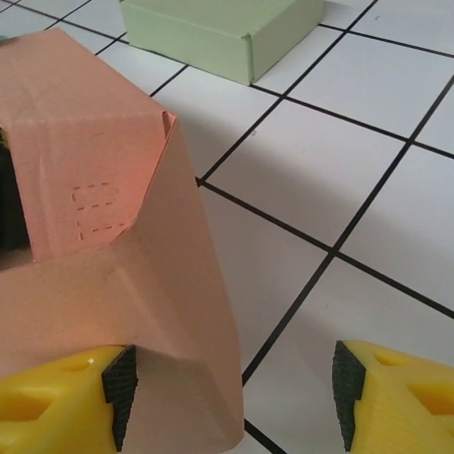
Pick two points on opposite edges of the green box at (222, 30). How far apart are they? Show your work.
Real size ≈ 17.1 cm
Opposite edges: (127, 30), (311, 30)
Size in pixels = 311 - 127 = 184 px
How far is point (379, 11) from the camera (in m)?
0.352
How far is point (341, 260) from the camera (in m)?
0.217
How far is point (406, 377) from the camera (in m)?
0.070
